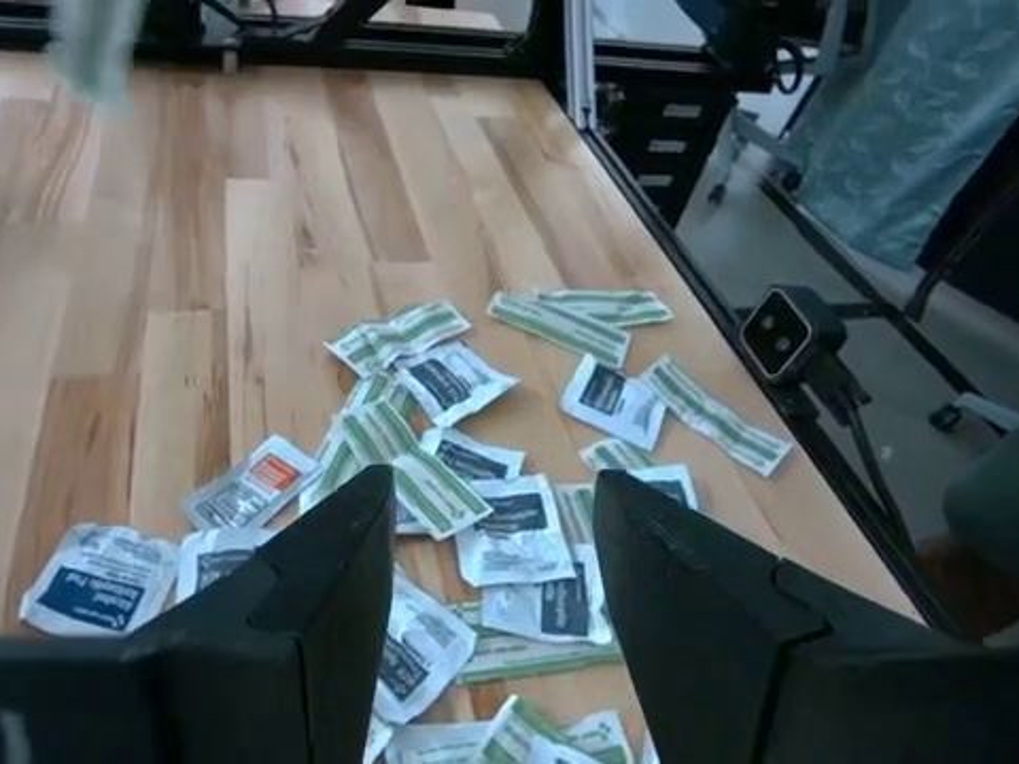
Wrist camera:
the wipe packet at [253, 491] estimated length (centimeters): 6
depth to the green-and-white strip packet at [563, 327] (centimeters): 44
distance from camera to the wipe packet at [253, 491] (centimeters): 32
